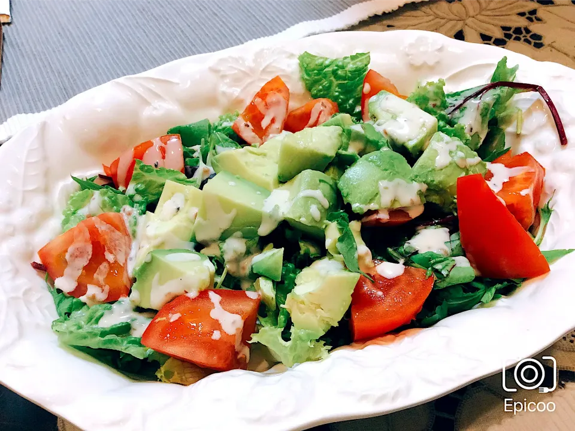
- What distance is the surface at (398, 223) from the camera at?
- 27.6 cm.
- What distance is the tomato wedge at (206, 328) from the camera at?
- 24.8 cm.
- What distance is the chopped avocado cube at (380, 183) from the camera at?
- 26.8 cm.
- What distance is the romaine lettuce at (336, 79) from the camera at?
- 33.8 cm.
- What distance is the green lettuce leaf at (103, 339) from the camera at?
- 24.7 cm.
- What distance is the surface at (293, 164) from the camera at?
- 27.9 cm.
